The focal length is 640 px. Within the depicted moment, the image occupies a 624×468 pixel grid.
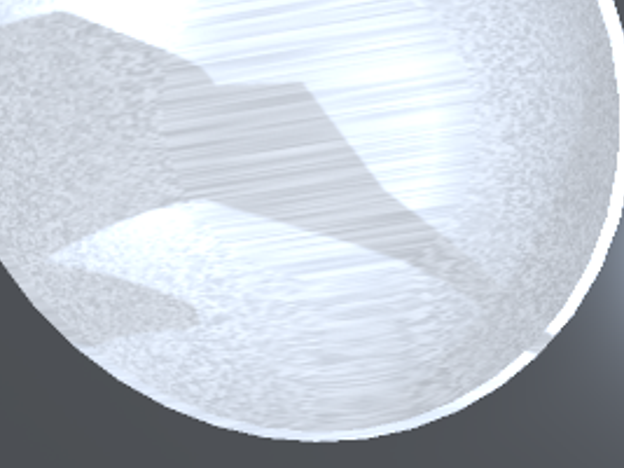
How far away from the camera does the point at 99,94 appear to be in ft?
0.601

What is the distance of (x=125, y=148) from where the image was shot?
18.8 centimetres

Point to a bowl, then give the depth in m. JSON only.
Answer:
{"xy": [283, 85], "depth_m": 0.179}

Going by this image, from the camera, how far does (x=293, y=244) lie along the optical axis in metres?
0.190

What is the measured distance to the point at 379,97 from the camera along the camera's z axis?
0.174m

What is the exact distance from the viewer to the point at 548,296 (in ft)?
0.505
